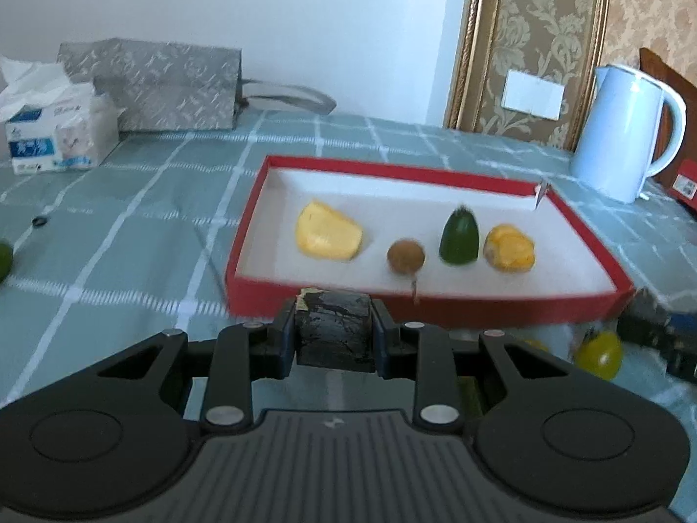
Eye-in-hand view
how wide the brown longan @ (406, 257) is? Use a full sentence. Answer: The span of the brown longan @ (406, 257) from edge to edge is 2.8cm.
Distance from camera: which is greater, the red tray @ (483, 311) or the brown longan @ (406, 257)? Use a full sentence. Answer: Between the red tray @ (483, 311) and the brown longan @ (406, 257), the greater distance from the camera belongs to the brown longan.
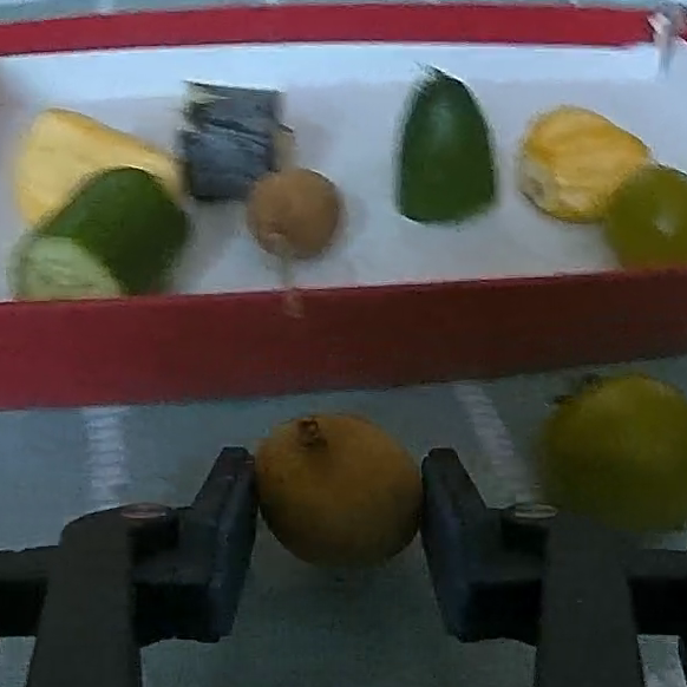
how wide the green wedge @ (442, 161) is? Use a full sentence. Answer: The span of the green wedge @ (442, 161) from edge to edge is 3.1cm.
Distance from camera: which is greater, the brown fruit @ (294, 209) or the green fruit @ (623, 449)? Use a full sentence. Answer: Between the brown fruit @ (294, 209) and the green fruit @ (623, 449), the greater distance from the camera belongs to the brown fruit.
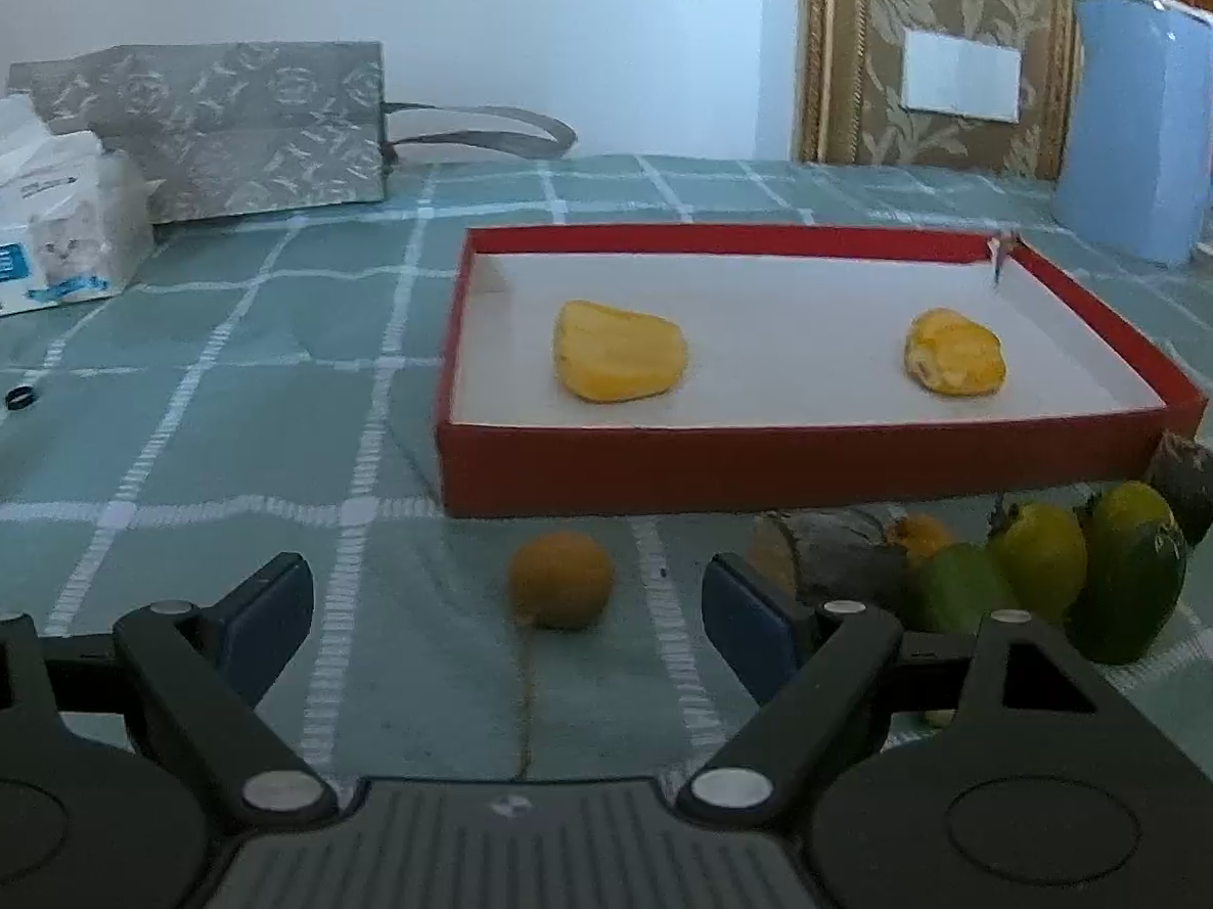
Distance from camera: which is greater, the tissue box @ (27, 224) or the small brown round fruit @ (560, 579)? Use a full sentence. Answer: Between the tissue box @ (27, 224) and the small brown round fruit @ (560, 579), the greater distance from the camera belongs to the tissue box.
